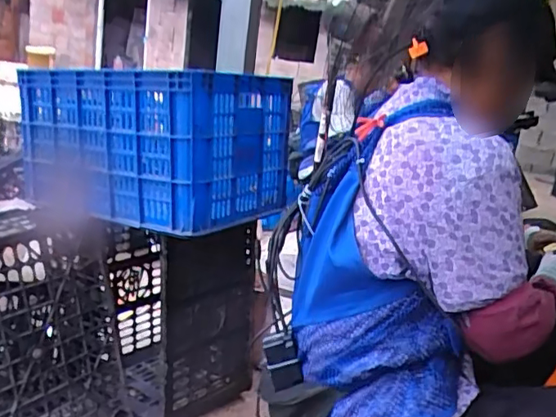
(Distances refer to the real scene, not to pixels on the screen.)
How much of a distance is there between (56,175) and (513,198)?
37.86 inches

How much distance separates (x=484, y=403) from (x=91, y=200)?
85.7 cm

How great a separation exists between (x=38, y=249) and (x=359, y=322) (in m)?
0.652

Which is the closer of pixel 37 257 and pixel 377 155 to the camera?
pixel 377 155

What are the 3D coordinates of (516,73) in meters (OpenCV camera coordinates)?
(0.399, -0.225, 0.922)

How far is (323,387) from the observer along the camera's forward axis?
0.814 meters

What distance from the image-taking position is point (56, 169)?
1.237 m

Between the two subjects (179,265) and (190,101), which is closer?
(190,101)

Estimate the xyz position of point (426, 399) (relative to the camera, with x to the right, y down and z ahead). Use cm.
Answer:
(20.1, 25.8, 74.6)

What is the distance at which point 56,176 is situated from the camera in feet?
4.072

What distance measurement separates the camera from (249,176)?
3.909 feet

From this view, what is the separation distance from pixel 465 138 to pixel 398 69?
1.700 m

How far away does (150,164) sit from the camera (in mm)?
1069

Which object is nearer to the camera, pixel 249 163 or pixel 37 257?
pixel 37 257

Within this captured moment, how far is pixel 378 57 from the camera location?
7.445 feet

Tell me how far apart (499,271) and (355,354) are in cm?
22.7

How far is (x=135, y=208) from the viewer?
3.676 feet

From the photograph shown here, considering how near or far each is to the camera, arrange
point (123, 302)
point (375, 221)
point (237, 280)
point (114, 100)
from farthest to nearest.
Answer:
point (123, 302) > point (237, 280) > point (114, 100) > point (375, 221)

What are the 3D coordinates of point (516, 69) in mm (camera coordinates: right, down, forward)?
(393, -230, 910)

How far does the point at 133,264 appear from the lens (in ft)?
4.774

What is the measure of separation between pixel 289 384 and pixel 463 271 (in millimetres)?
348

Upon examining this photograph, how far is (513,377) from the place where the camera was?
38.33 inches

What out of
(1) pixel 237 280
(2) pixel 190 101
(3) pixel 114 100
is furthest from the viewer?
(1) pixel 237 280
